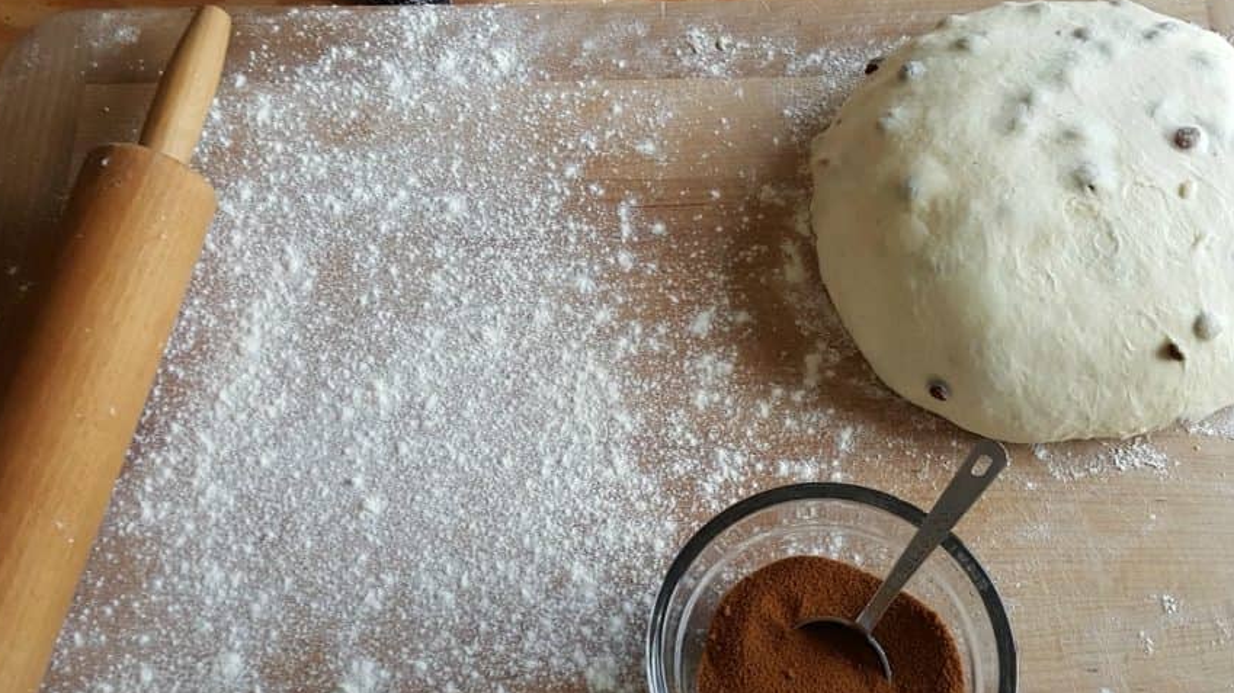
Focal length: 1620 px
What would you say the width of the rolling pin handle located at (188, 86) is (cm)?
That'd be about 2.4 cm.
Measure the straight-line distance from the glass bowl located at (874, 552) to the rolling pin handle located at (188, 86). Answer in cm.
About 35.4 cm apart.
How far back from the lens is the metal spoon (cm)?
58.1 cm.
